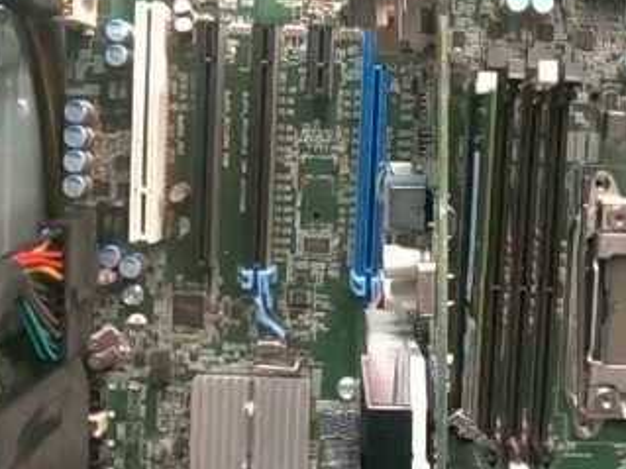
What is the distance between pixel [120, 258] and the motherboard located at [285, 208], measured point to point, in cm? ~6.4 cm
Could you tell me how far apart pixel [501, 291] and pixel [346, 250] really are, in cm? ~6.0 cm
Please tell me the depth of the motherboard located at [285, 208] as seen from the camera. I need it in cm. ~29.2 cm
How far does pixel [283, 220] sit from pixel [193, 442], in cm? ~9.0 cm
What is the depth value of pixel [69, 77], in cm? ~29.0 cm
